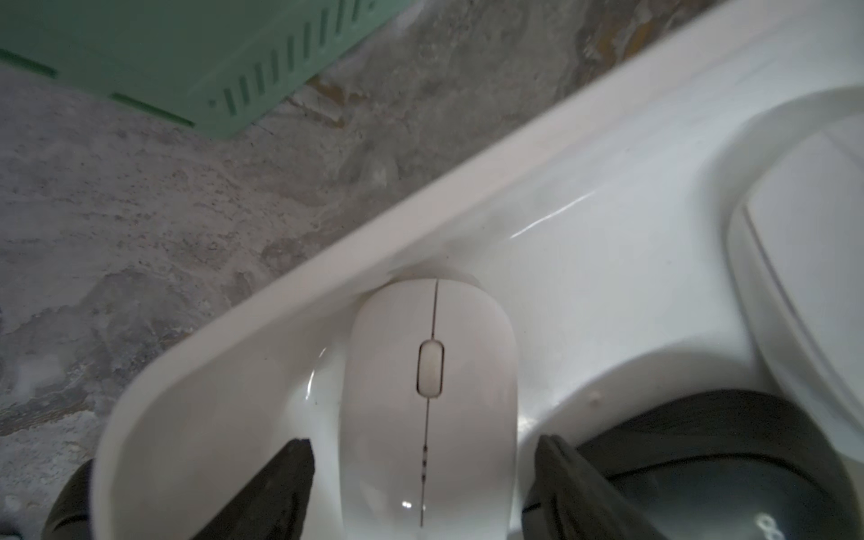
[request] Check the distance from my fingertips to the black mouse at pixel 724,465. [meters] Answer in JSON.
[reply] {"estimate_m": 0.085}
